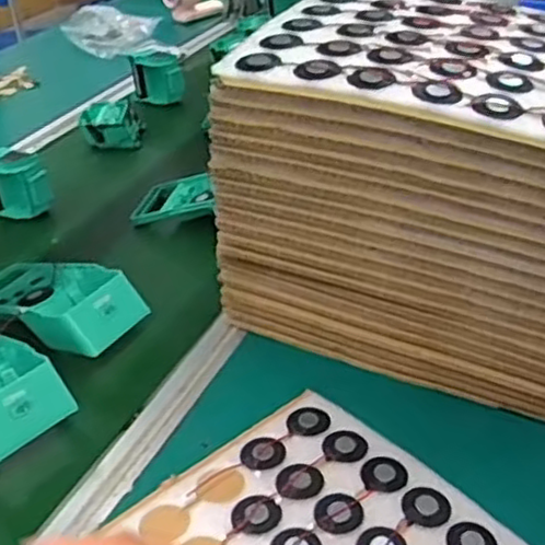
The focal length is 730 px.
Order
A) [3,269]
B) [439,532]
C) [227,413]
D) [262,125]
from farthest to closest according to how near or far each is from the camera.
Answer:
[3,269] > [227,413] > [262,125] > [439,532]

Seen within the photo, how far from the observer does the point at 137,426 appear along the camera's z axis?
1.958 ft

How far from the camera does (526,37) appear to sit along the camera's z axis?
1.832 feet

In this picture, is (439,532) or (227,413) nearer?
(439,532)

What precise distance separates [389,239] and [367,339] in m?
0.113

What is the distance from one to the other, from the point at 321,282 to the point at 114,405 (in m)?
0.210

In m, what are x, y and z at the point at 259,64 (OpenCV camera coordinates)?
(-0.009, -0.151, 0.536)

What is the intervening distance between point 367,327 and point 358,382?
5.9 centimetres

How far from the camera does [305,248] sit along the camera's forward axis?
584 millimetres

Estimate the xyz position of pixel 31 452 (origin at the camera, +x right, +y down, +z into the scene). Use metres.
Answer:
(-0.189, 0.142, 0.594)

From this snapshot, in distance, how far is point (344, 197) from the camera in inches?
21.24

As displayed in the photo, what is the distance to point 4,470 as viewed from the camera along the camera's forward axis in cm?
58.2

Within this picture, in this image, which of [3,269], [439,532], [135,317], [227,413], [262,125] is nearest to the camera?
[439,532]

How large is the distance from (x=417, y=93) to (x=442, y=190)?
0.223ft

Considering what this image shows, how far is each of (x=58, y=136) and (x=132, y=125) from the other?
0.100m

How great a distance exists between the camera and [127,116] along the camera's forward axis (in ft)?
3.360

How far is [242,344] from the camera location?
66.0 centimetres

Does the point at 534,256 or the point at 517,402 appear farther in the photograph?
the point at 517,402

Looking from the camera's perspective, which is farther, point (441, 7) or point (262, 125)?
point (441, 7)

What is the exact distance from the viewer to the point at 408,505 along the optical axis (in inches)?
19.81

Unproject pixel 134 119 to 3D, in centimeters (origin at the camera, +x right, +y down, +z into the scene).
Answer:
(-19.2, -21.3, 104.4)

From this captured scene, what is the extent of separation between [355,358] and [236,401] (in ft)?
0.356

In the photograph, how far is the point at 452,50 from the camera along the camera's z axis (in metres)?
0.534
